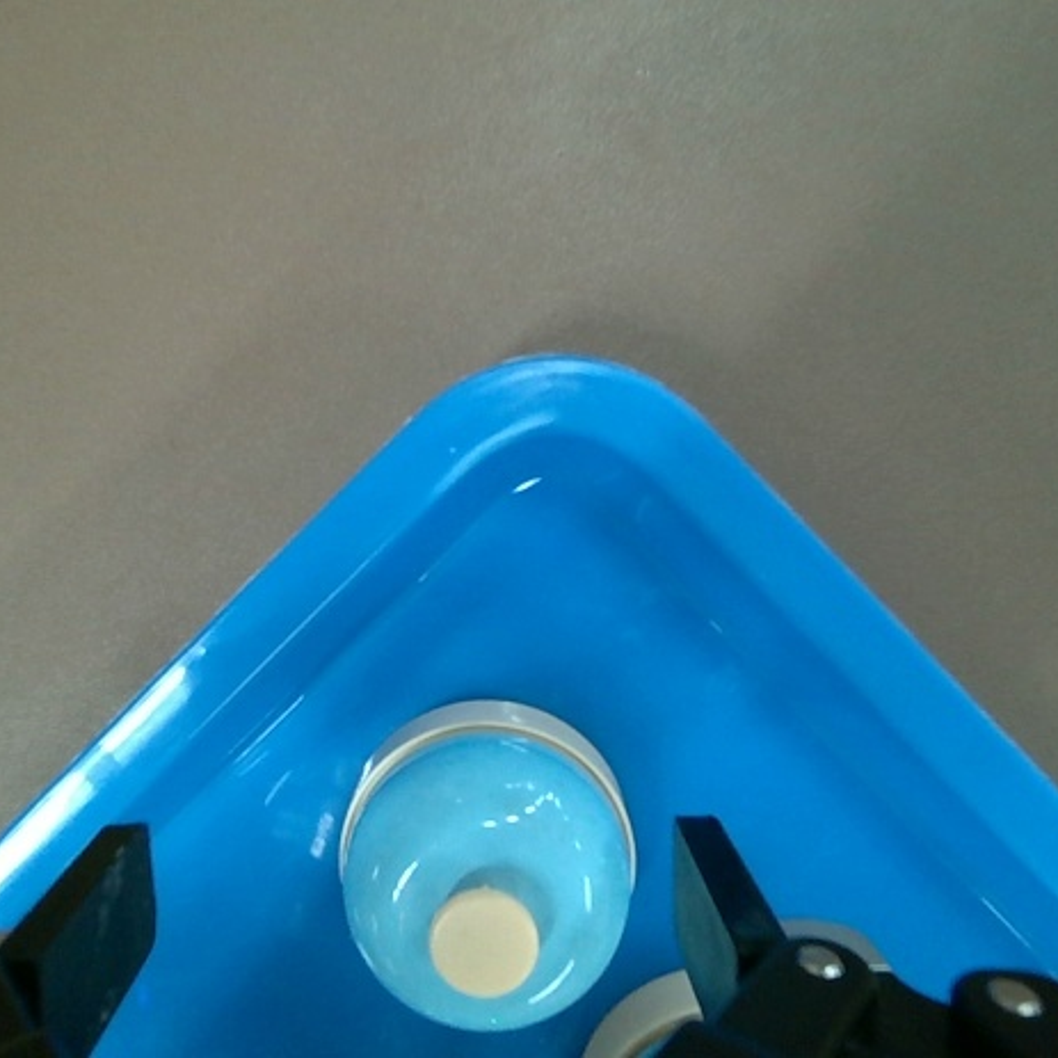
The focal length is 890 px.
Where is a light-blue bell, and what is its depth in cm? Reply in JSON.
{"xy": [490, 835], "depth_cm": 16.5}
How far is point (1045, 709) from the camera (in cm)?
19.7
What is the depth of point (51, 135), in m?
0.191
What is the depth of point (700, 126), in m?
0.188
